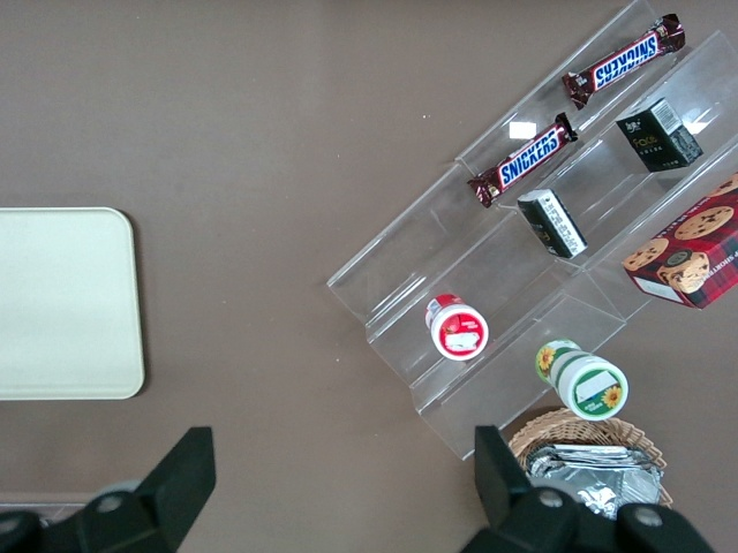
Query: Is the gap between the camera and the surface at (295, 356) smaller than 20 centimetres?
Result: no
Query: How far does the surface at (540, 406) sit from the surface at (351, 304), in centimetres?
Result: I'd say 29.4 centimetres.
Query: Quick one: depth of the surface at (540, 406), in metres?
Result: Around 0.627 metres.
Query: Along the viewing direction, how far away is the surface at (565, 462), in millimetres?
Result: The camera is 575 millimetres from the surface at (565, 462).
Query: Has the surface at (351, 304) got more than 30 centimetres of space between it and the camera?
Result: yes
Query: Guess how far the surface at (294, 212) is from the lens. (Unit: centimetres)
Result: Looks like 58.5 centimetres.
